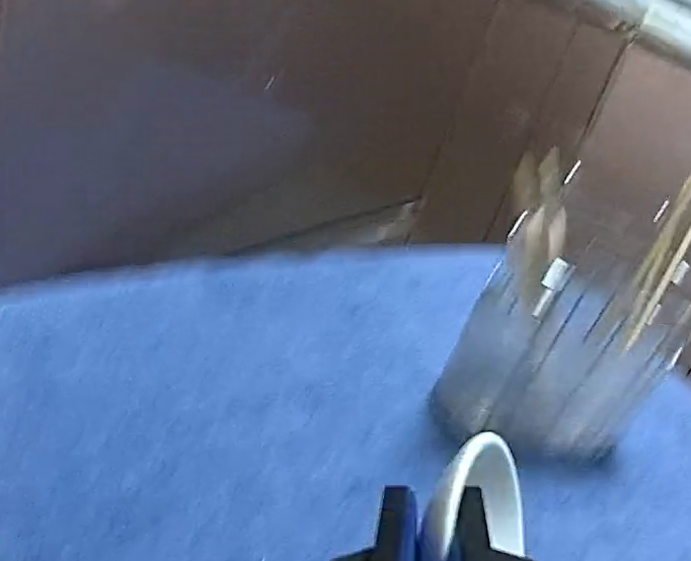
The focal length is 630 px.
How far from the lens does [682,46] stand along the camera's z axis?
41.11 inches

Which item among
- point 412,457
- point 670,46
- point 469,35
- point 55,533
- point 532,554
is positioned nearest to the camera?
point 55,533

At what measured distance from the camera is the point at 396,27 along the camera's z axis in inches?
22.41

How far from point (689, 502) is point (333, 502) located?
10.73 inches

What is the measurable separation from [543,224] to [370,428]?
0.164 metres

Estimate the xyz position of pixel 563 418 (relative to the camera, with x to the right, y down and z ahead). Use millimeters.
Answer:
(140, 89, 376)

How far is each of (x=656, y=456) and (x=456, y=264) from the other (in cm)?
26.6

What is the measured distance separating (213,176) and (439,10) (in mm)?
298

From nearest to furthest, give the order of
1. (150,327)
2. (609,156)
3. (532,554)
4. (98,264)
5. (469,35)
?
(532,554)
(150,327)
(98,264)
(469,35)
(609,156)

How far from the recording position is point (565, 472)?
0.389 m

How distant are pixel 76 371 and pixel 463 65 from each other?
556mm

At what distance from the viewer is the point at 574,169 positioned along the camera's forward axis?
49.25 inches

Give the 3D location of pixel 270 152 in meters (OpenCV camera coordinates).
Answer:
(-0.068, -0.113, 0.539)

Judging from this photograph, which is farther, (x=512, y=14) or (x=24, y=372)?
(x=512, y=14)

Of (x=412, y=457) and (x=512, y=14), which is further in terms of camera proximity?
(x=512, y=14)

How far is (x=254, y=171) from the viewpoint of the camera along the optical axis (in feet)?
1.764

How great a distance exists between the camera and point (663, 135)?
112.0cm

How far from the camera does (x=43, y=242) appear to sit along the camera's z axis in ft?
1.313

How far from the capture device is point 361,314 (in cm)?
48.3

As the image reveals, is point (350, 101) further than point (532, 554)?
Yes

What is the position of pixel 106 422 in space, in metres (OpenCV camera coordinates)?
(-0.138, 0.077, 0.330)

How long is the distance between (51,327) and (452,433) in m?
0.276

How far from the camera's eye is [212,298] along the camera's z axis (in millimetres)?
450
